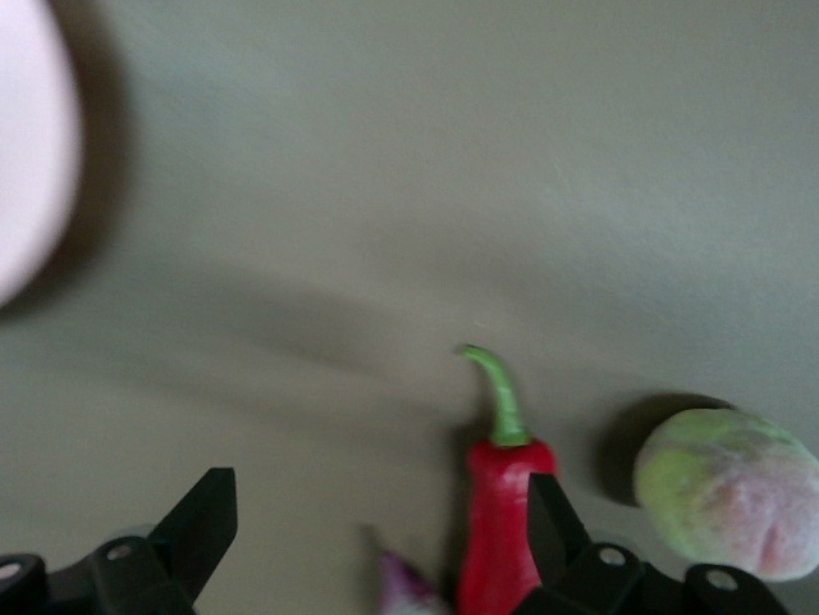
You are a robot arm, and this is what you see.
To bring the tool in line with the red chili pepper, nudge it right.
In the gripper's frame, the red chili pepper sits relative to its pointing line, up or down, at 7.0 cm down.
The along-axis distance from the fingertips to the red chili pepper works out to 6.6 cm.
